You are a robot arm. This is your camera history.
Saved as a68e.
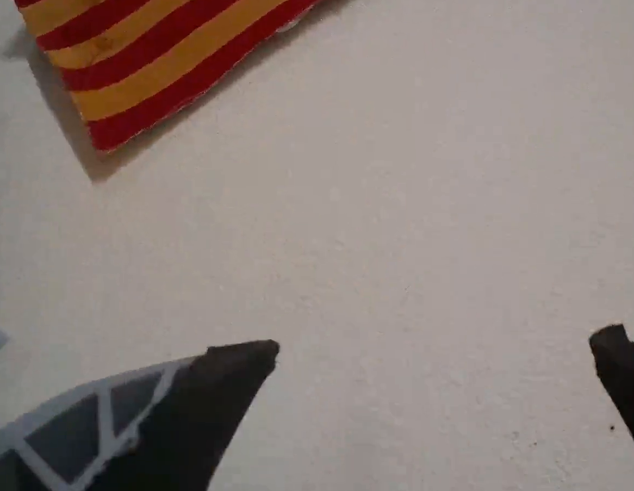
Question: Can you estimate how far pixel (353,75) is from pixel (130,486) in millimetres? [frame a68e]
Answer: About 392 mm.

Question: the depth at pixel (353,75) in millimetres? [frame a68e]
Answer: About 426 mm.

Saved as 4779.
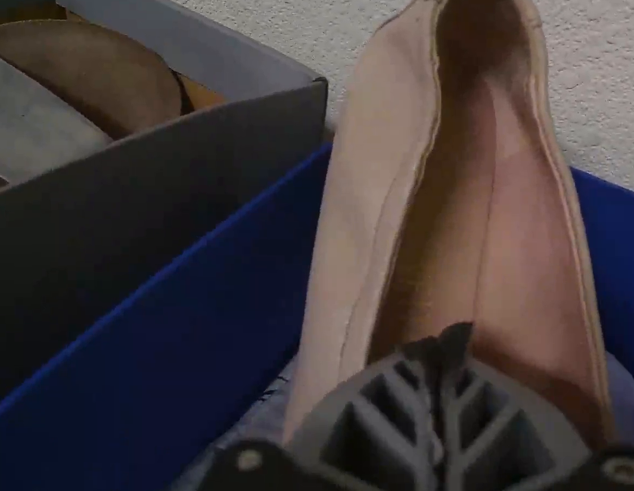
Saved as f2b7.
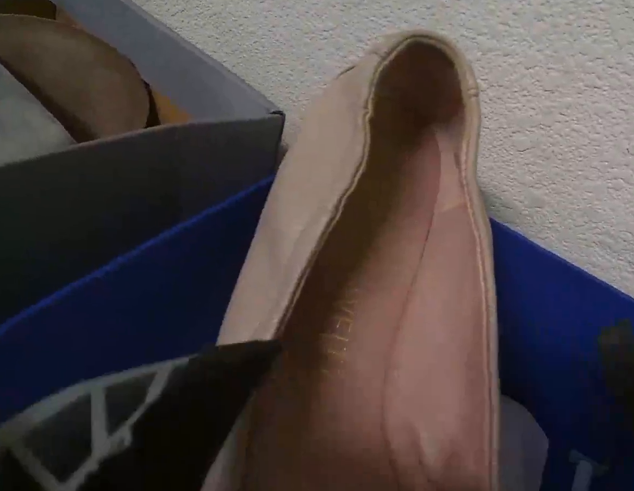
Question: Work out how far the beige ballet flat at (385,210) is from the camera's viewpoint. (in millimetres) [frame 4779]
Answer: About 123 mm.

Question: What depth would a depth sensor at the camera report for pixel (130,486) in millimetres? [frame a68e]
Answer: About 79 mm.

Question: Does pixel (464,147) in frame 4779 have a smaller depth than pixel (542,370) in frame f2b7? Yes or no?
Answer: Yes.

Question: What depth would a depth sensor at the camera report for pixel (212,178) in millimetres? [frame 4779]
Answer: About 153 mm.

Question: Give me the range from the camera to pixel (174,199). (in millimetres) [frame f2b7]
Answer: About 169 mm.

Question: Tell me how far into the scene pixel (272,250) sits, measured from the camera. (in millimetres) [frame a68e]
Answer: About 372 mm.

